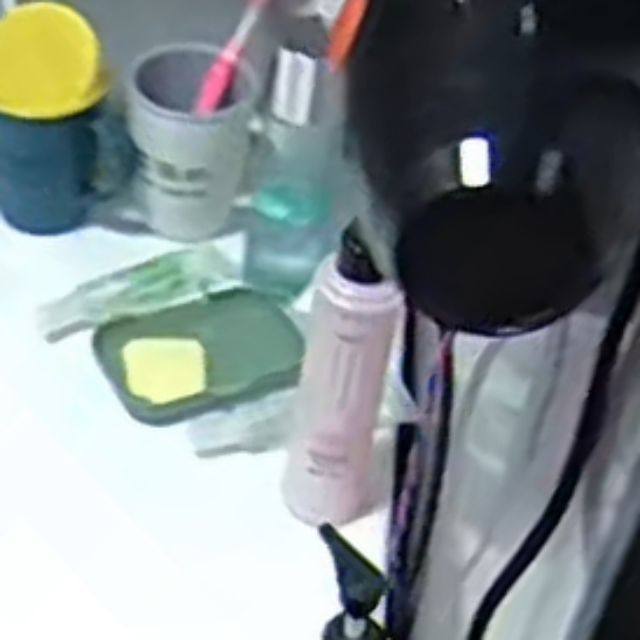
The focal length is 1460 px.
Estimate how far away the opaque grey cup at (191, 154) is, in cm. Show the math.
Edge pixels: (191, 42), (191, 243)
Physical span ≈ 13.2 cm
Span in the image = 243 - 42 = 201 px
Depth = focal length · physical span / span in the image = 1460 · 13.2 / 201 = 95.9 cm
